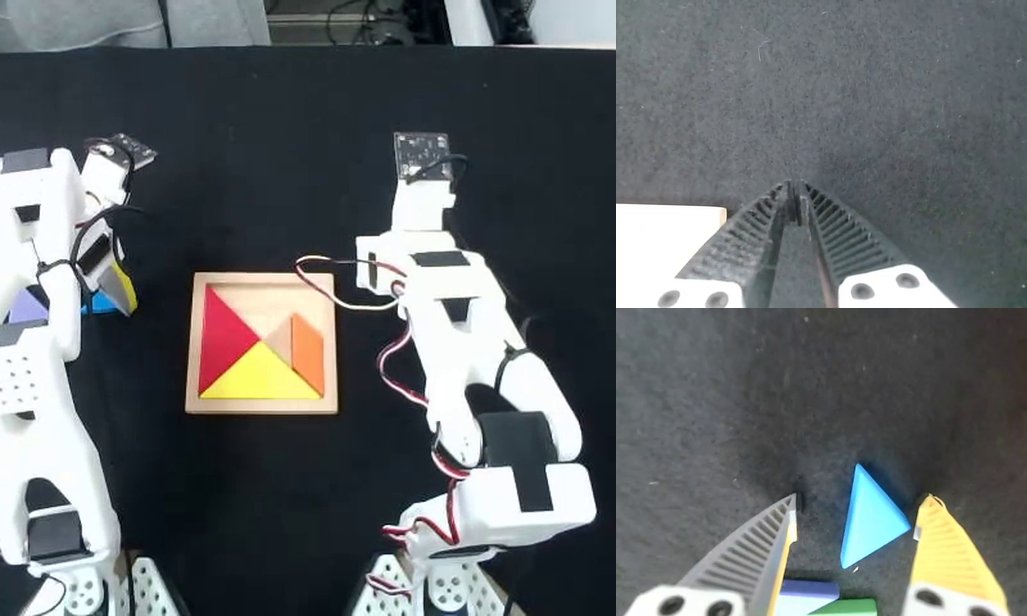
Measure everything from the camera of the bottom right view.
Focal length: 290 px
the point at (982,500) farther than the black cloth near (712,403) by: 0.9 inches.
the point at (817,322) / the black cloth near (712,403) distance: 1.7 inches.
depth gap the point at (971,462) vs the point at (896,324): 0.9 inches.
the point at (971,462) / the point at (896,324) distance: 2.4 inches.
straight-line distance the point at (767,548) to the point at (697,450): 1.8 inches.
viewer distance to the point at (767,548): 3.7 inches.
